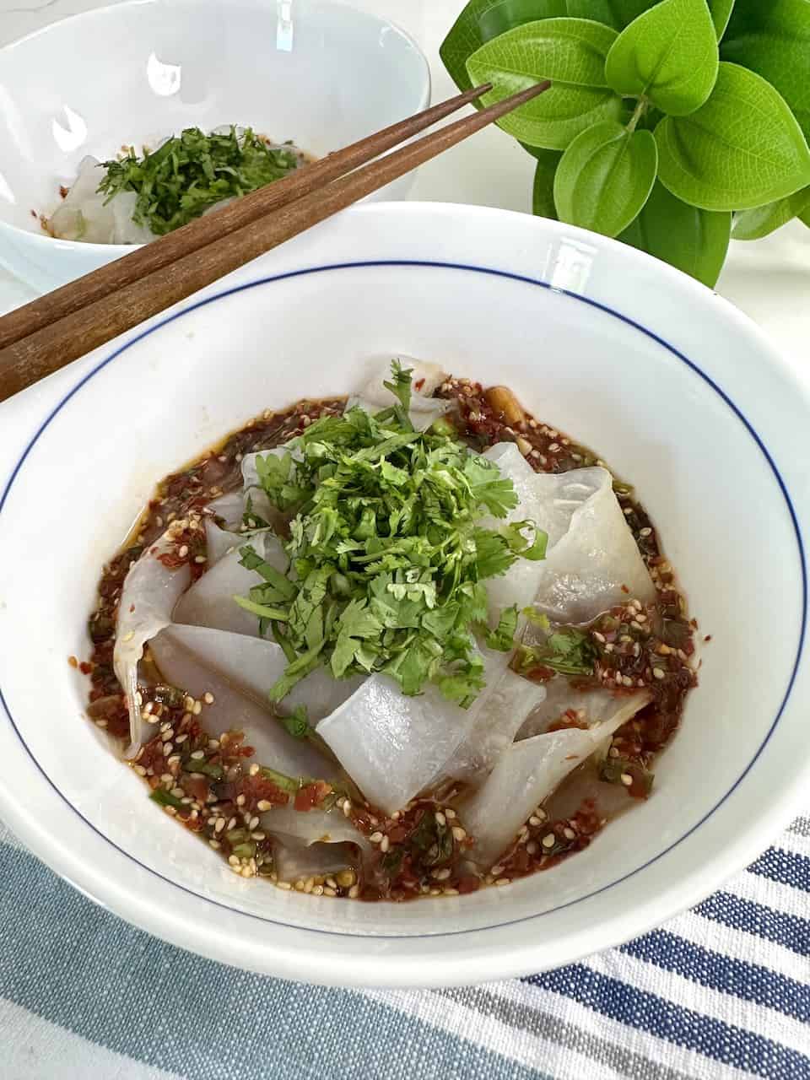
would the oily red sauce pool be more than 0.082m across
(yes/no)
=> yes
How much jaw opening does the cilantro garnish at [386, 551] require?
=> 0.067m
Length of the cilantro in background bowl at [196, 174]?
=> 0.063m
Find which of the cilantro garnish at [386, 551] and the cilantro in background bowl at [196, 174] lies farther from the camera.
=> the cilantro in background bowl
How far is it from the cilantro garnish at [386, 551] over to the cilantro in background bowl at [196, 174]?
=> 0.191m
